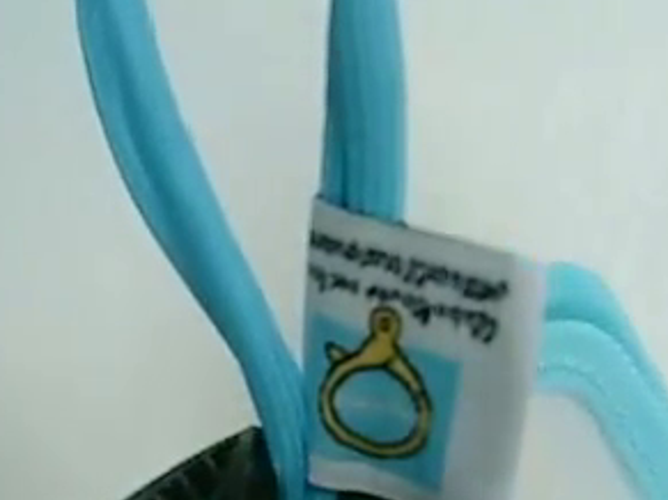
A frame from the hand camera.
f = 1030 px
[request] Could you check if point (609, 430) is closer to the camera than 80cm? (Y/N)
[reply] Y.
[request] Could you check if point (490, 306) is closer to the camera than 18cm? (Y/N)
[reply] Y.
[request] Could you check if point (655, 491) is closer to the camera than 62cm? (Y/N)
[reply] Y.
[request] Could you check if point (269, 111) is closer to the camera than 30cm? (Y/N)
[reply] N.
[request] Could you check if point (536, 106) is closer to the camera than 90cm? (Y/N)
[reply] Y.
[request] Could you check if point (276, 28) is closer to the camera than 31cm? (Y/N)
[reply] N.
